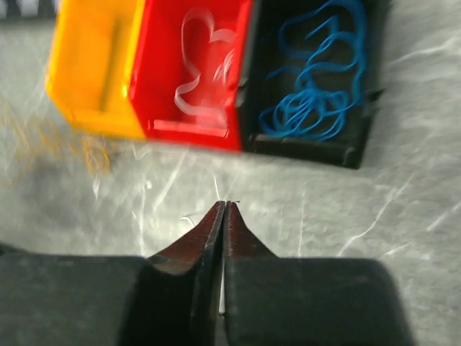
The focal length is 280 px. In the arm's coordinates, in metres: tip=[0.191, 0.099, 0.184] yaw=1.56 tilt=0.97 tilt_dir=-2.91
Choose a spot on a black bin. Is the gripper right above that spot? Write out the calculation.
Black bin: at (260, 93)
Spot straight below the gripper: (284, 195)
Offset right in the picture ≈ -0.018 m
Offset up in the picture ≈ 0.107 m
Picture right, in the arm's axes = (cos(yaw), sin(yaw)) = (cos(1.56), sin(1.56)) = (0.011, 1.000)
Picture up, in the arm's axes = (-sin(yaw), cos(yaw)) = (-1.000, 0.011)
Move = offset right * picture right + offset up * picture up = -0.018 * (0.011, 1.000) + 0.107 * (-1.000, 0.011) = (-0.107, -0.017) m
Goal = tip + move = (0.191, 0.099) + (-0.107, -0.017) = (0.084, 0.082) m
Length of the move = sqrt((-0.107)^2 + (-0.017)^2) = 0.108 m
Lined up (within 0.02 m)? 0.108 >= 0.02, so no
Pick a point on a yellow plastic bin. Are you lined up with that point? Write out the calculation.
Yellow plastic bin: at (96, 32)
Spot straight below the gripper: (284, 195)
Offset right in the picture ≈ -0.247 m
Offset up in the picture ≈ 0.218 m
Picture right, in the arm's axes = (cos(yaw), sin(yaw)) = (cos(1.56), sin(1.56)) = (0.011, 1.000)
Picture up, in the arm's axes = (-sin(yaw), cos(yaw)) = (-1.000, 0.011)
Move = offset right * picture right + offset up * picture up = -0.247 * (0.011, 1.000) + 0.218 * (-1.000, 0.011) = (-0.221, -0.245) m
Goal = tip + move = (0.191, 0.099) + (-0.221, -0.245) = (-0.030, -0.146) m
Length of the move = sqrt((-0.221)^2 + (-0.245)^2) = 0.330 m
Lined up (within 0.02 m)? 0.330 >= 0.02, so no
